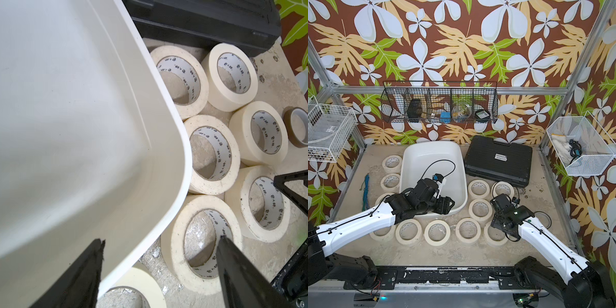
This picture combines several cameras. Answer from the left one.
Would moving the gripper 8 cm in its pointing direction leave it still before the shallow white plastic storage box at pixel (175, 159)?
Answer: Yep
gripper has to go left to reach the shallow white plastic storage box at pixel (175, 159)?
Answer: Nope
